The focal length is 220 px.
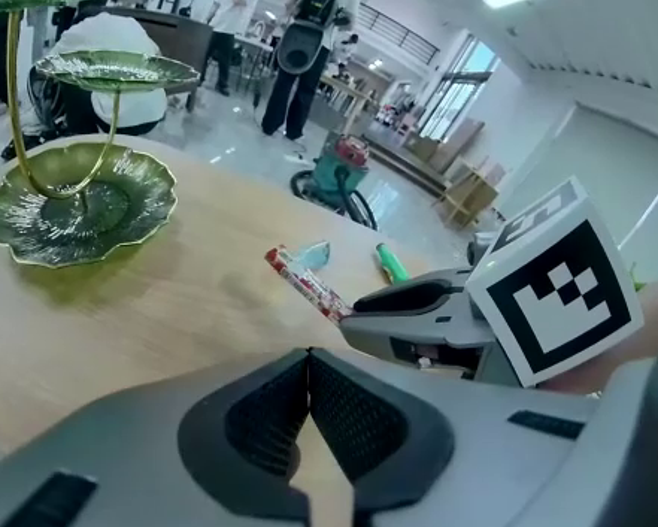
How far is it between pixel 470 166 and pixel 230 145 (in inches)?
101.85

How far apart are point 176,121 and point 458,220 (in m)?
3.344

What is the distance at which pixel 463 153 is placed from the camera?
366.1 cm

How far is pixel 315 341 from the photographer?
0.871 ft

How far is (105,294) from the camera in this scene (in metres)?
0.166

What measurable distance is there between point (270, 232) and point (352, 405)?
0.305 meters

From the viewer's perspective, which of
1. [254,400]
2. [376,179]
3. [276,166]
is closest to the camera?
[254,400]

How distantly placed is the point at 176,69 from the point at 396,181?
119.09 inches

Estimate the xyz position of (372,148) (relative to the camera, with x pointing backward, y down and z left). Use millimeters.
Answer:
(-3185, -1751, -693)

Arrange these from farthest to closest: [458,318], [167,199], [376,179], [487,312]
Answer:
[376,179], [167,199], [458,318], [487,312]

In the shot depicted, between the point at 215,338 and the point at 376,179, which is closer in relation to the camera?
the point at 215,338

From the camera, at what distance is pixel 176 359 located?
0.577 feet

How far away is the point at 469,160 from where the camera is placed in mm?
3537

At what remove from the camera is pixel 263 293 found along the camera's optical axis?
0.891 ft

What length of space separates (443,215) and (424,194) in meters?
0.531

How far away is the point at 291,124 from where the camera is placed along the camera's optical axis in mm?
1999

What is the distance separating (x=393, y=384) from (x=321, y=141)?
2855mm

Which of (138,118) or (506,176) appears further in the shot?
(506,176)

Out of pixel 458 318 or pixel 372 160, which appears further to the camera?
pixel 372 160

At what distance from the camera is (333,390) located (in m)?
0.090

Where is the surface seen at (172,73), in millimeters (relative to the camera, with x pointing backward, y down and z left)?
(-179, -228, 188)

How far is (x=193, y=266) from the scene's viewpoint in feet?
0.796

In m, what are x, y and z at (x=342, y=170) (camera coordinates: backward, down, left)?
(-1.293, -0.557, -0.087)
